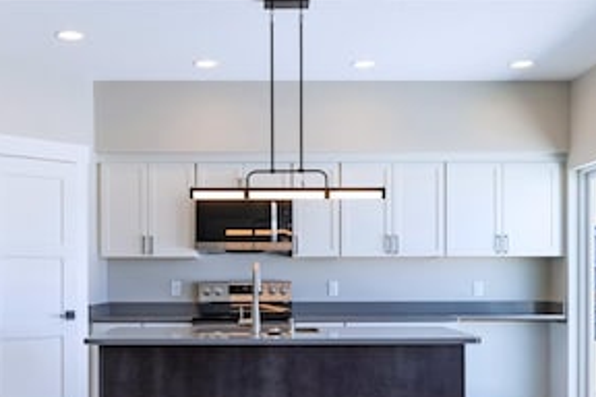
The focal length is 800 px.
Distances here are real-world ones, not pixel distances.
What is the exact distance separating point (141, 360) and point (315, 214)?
2454 mm

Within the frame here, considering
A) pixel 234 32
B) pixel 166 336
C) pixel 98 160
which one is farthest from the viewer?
pixel 98 160

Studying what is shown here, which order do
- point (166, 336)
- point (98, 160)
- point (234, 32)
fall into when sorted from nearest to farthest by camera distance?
1. point (166, 336)
2. point (234, 32)
3. point (98, 160)

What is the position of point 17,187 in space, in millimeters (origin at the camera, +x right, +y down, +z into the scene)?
(-1928, -72, 5505)

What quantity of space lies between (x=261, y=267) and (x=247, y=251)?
11.9 inches

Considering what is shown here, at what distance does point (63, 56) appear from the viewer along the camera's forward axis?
5529 mm

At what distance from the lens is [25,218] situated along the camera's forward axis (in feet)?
18.1

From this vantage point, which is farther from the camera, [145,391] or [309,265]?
[309,265]

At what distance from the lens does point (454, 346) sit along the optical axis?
164 inches

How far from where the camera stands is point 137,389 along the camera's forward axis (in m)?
4.10

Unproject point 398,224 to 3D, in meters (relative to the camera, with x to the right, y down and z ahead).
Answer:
(0.79, 0.21, 6.28)

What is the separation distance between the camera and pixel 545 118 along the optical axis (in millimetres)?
6285

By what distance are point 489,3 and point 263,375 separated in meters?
2.33

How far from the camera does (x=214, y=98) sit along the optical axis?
20.5 feet

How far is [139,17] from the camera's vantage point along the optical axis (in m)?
4.68

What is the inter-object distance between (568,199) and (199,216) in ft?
9.45

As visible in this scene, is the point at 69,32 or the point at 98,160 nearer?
the point at 69,32

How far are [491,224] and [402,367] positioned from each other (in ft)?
8.02

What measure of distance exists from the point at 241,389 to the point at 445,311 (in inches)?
109

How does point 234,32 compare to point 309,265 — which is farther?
point 309,265

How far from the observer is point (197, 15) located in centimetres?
464

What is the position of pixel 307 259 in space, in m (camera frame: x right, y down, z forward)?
(0.08, 0.51, 6.53)

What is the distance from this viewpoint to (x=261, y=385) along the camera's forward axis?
4138 mm
